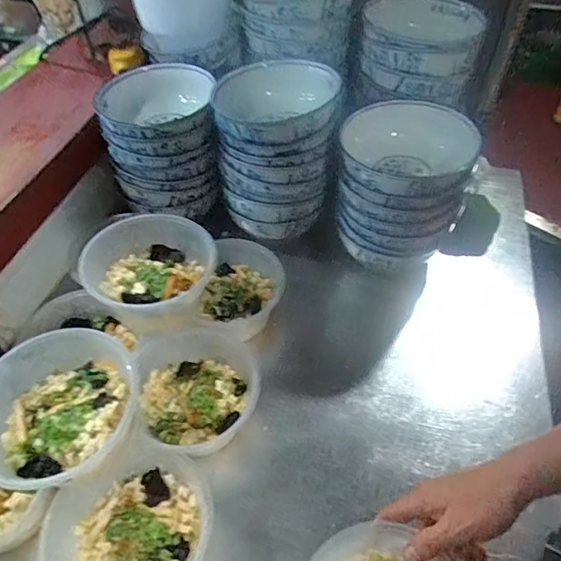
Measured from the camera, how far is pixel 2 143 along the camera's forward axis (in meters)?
0.886

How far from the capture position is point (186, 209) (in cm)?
83.4

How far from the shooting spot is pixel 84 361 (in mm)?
542

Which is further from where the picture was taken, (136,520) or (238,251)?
(238,251)

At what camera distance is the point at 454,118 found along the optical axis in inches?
28.00

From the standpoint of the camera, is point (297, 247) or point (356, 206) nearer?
point (356, 206)

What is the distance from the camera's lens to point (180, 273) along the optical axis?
63.6 cm

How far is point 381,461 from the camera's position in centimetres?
61.1

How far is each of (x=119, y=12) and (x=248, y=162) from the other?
48.5cm

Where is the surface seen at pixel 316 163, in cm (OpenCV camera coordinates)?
(5.8, -18.8, 74.7)

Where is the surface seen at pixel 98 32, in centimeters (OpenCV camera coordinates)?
(-36.3, -49.3, 92.8)

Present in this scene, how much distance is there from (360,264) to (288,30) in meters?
0.413

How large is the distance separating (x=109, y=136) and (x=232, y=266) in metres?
0.293

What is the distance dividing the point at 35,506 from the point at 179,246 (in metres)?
0.360

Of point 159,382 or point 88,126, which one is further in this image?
point 88,126

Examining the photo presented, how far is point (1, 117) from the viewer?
0.942m

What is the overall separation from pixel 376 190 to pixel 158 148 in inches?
14.01

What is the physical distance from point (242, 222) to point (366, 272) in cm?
23.7

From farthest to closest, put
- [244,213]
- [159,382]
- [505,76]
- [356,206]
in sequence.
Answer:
[505,76]
[244,213]
[356,206]
[159,382]

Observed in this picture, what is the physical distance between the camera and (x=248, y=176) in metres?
0.751

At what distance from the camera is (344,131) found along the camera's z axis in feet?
2.380

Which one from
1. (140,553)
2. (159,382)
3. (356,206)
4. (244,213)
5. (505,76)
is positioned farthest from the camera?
(505,76)

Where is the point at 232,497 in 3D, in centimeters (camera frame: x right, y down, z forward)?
(-6.1, 27.4, 58.9)
